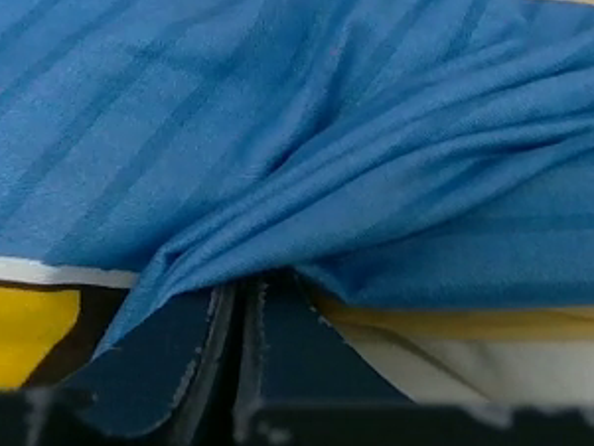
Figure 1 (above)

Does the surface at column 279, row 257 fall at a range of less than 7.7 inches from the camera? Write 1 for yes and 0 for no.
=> 1
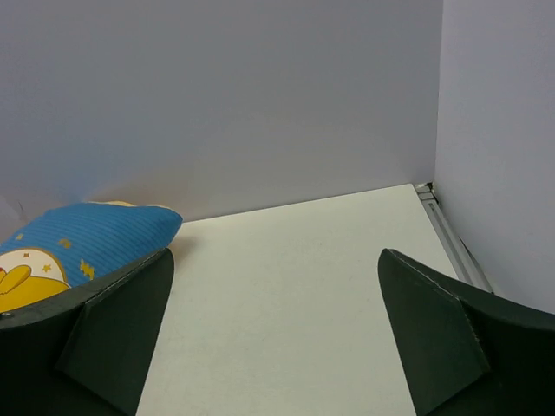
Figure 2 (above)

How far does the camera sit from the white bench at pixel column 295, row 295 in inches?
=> 27.7
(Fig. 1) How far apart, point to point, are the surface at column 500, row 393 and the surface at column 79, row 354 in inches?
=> 3.3
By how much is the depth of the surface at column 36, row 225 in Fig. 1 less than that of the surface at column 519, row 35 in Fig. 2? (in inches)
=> 11.6
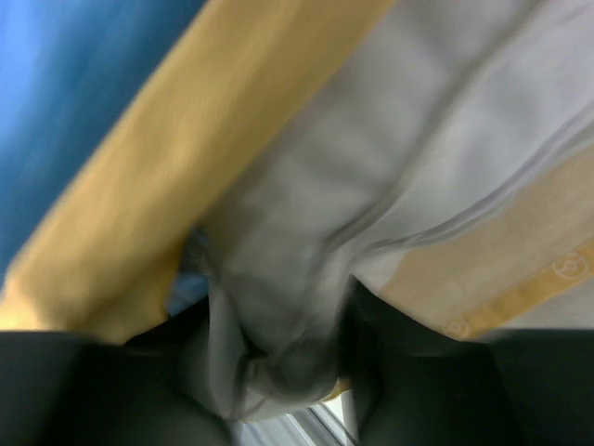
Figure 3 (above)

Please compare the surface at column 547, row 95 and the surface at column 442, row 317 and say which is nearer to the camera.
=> surface at column 547, row 95
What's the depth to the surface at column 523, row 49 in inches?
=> 6.0
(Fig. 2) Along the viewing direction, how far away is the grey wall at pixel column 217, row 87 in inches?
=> 28.6
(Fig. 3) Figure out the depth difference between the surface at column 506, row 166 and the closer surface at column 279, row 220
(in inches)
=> 0.9
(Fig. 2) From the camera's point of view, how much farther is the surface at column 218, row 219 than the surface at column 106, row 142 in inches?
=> 5.5
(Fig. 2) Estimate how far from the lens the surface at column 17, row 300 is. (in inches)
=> 23.6
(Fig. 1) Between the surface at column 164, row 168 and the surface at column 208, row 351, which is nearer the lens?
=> surface at column 208, row 351
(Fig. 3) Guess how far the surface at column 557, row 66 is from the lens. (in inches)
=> 6.0
